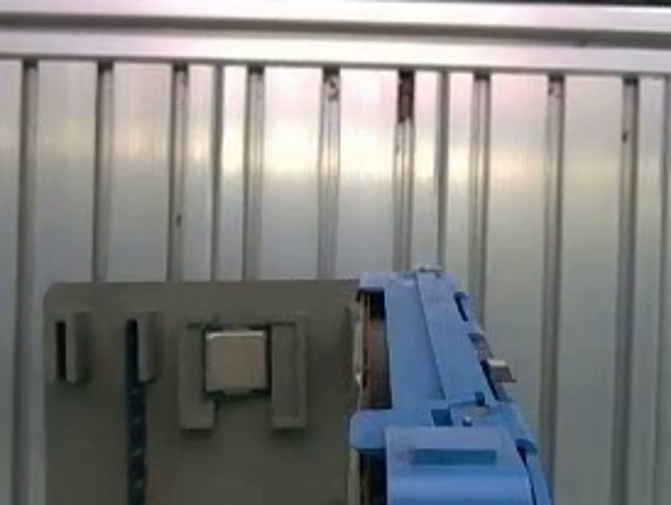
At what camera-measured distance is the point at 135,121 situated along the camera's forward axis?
523 mm

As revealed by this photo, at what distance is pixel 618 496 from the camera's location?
1.676 ft

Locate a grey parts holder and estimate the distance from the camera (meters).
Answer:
(123, 491), 0.503 meters

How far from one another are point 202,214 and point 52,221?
3.13 inches

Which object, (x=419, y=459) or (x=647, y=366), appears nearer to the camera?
(x=419, y=459)

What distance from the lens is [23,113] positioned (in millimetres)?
526

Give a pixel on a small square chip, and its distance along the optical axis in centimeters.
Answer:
[238, 361], 50.0 centimeters

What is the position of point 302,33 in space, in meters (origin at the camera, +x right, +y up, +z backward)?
(-0.017, 0.117, -0.524)

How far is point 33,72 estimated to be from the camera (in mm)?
528

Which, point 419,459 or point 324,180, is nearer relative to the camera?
point 419,459

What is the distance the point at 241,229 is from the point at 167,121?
6.9cm

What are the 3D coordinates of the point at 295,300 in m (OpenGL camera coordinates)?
(-0.021, -0.025, -0.508)

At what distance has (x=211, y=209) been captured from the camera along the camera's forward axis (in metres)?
0.52

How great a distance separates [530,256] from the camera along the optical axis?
0.52 metres

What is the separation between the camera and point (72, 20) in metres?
0.53

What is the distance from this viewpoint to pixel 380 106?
0.52m

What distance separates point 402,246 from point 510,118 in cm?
8.9

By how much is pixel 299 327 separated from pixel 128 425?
3.97 inches
